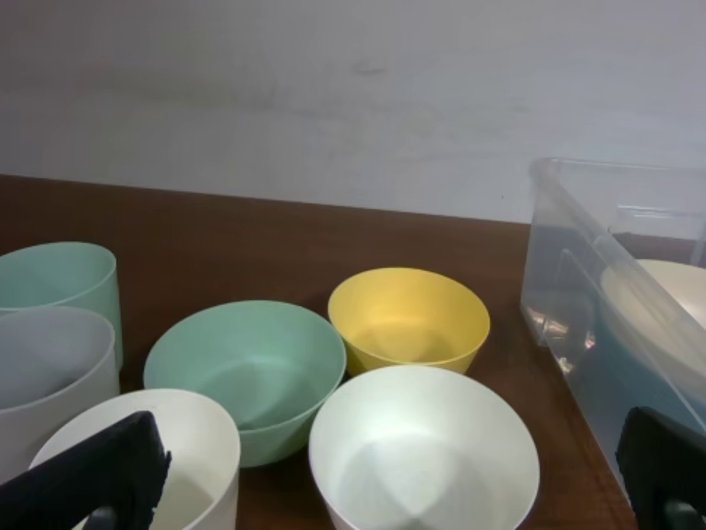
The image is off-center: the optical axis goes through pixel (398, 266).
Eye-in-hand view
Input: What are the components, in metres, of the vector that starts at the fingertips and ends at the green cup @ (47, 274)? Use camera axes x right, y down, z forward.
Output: [-0.227, -0.028, 0.213]
